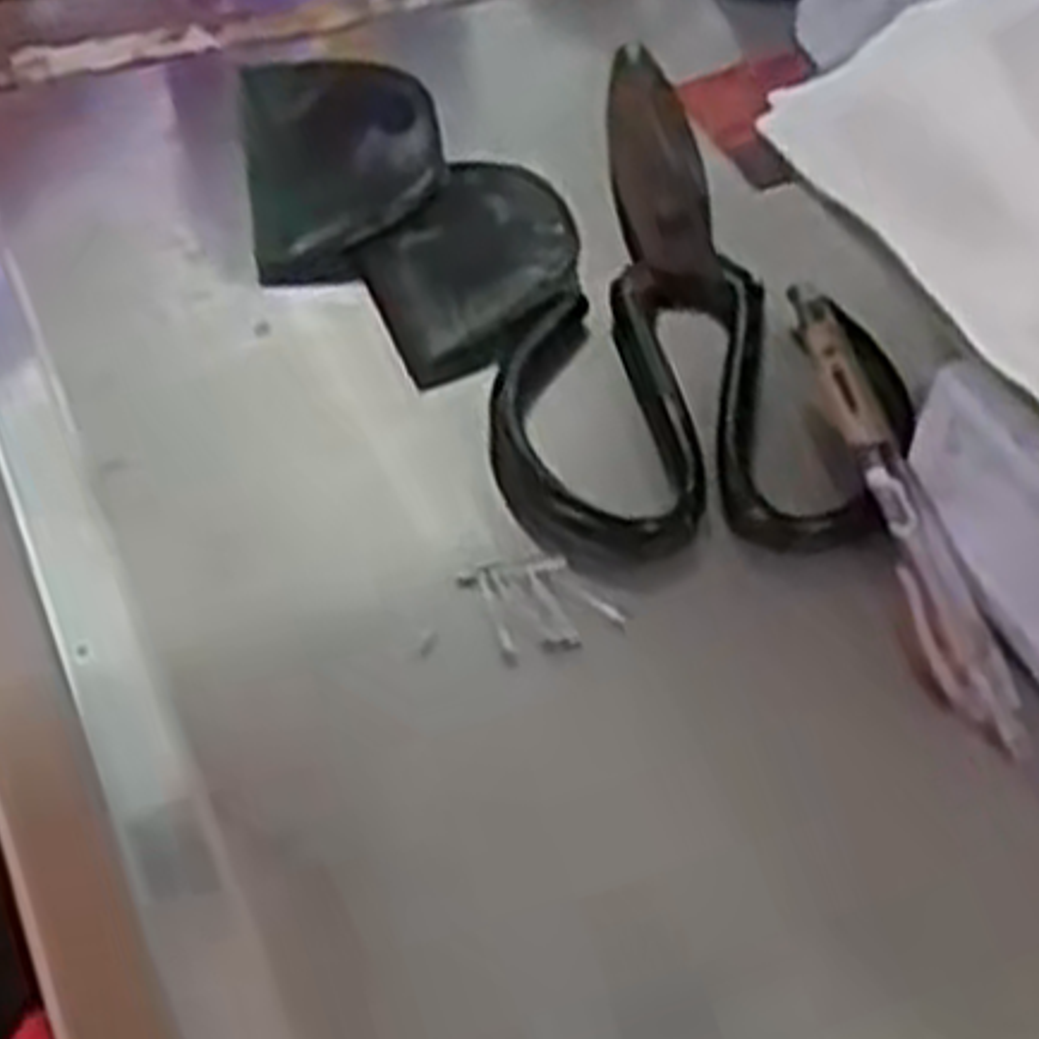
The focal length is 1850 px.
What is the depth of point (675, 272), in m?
0.495
